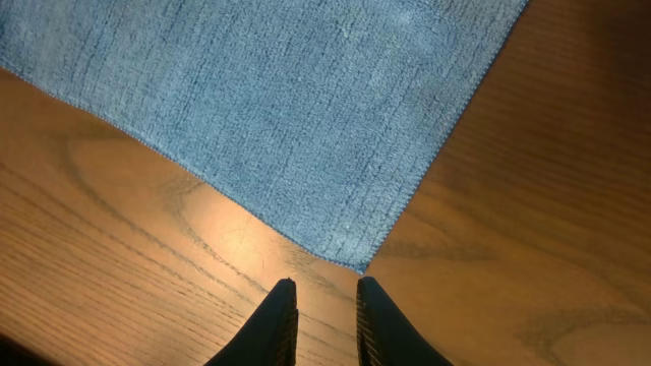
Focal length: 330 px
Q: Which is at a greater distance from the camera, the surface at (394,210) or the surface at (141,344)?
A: The surface at (141,344).
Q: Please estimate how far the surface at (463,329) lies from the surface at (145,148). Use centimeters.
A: 23.0cm.
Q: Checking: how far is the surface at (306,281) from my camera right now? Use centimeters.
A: 20.8cm.
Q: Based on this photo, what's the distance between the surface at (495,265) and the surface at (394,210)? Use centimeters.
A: 6.4cm.
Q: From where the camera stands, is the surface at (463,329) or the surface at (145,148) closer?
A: The surface at (463,329).
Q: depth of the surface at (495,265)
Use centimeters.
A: 18.4cm.
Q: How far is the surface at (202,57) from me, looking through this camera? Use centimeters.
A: 20.5cm.
